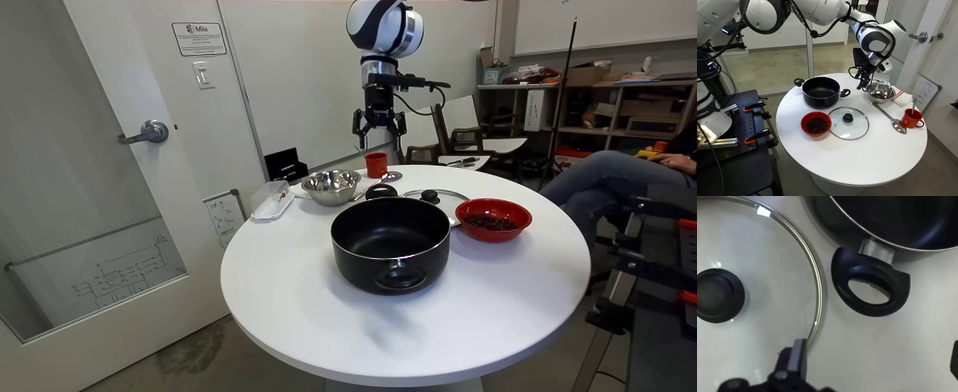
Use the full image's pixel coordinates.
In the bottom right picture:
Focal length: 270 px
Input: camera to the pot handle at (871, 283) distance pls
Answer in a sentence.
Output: The camera sees the pot handle at (871, 283) at a depth of 10.2 inches.
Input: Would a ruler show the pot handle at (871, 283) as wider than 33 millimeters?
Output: Yep.
